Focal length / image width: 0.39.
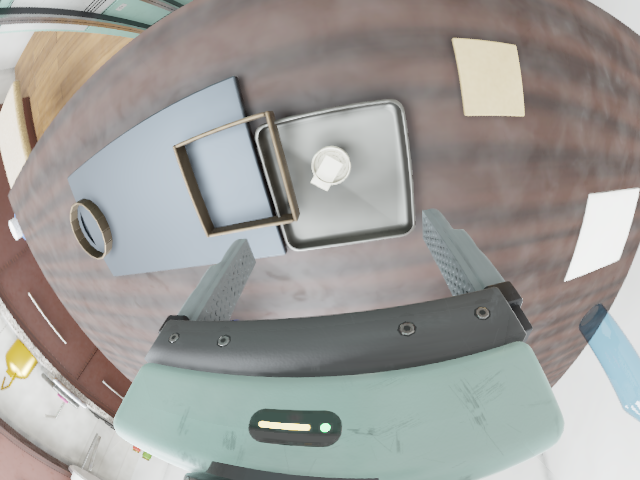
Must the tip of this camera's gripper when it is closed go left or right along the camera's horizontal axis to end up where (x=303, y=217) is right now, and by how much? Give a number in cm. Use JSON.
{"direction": "left", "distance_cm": 2.3}

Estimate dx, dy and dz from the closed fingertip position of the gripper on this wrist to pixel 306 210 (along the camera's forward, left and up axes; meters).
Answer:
(0.053, 0.020, 0.023)

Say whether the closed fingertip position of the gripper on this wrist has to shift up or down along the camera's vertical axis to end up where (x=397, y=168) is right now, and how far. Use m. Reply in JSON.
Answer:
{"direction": "up", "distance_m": 0.054}

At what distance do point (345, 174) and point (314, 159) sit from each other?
0.99 inches

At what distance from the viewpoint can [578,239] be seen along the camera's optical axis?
19.0 centimetres

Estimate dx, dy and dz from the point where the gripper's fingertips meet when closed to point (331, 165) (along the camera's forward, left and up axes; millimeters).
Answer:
(18, 0, 52)

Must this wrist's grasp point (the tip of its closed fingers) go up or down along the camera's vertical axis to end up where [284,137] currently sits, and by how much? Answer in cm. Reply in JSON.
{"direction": "up", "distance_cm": 7.7}

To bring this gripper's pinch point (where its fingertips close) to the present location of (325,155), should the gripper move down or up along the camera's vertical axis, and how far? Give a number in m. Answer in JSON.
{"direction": "up", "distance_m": 0.059}

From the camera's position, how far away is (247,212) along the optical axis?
0.205m

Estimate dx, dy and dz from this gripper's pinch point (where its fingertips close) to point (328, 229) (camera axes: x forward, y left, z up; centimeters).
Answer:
(6.0, 0.1, 0.8)

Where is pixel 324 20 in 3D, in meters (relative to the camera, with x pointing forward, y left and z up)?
(0.130, -0.003, 0.160)

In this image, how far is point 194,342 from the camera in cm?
6.5

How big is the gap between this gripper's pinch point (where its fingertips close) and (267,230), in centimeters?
8.1

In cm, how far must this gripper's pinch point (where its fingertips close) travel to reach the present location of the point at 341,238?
6.0

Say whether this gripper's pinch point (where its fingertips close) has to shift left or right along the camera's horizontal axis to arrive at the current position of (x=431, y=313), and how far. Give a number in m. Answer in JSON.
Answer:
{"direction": "right", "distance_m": 0.020}

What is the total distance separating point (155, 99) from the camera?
16.4cm

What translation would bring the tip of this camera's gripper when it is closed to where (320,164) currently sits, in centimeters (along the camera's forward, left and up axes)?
(1.8, 0.8, 5.3)

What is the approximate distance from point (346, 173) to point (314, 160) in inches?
0.98

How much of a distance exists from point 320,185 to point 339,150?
30 mm

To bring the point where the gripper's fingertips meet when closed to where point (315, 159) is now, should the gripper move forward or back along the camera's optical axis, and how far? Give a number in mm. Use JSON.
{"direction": "forward", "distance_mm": 18}
